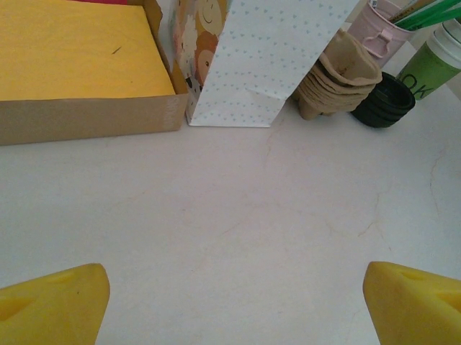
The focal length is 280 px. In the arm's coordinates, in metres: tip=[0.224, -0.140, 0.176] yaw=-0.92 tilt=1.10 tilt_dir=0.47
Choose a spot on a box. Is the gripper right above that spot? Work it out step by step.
Box: at (245, 52)
Where the gripper would land: (164, 331)
Error right in the image ≈ 0.030 m
Error up in the image ≈ 0.226 m
Image right, in the arm's axes = (cos(yaw), sin(yaw)) = (cos(-0.92), sin(-0.92)) = (0.606, -0.796)
Image up, in the arm's axes = (-sin(yaw), cos(yaw)) = (0.796, 0.606)
Move = error right × image right + error up × image up = 0.030 × (0.606, -0.796) + 0.226 × (0.796, 0.606) = (0.198, 0.113) m
New position = tip + move = (0.224, -0.140) + (0.198, 0.113) = (0.422, -0.027) m
Distance to move = √(0.198² + 0.113²) = 0.228 m
Lined up (within 0.02 m)? 0.228 ≥ 0.02, so no
